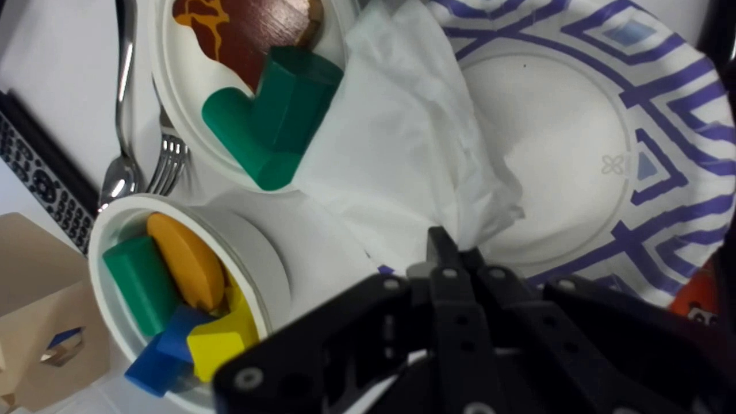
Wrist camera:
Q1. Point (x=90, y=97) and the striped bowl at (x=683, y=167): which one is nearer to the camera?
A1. The striped bowl at (x=683, y=167)

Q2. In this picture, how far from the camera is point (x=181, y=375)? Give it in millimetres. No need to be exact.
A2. 287 millimeters

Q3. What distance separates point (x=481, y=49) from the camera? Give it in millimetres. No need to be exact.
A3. 180 millimeters

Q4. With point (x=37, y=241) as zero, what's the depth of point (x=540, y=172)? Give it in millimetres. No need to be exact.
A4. -221 millimeters

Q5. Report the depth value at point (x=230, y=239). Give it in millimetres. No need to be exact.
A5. 235 millimeters

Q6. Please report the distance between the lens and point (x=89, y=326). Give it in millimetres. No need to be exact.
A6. 414 millimeters

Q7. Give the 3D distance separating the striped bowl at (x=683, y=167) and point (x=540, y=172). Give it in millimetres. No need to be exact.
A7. 54 millimeters

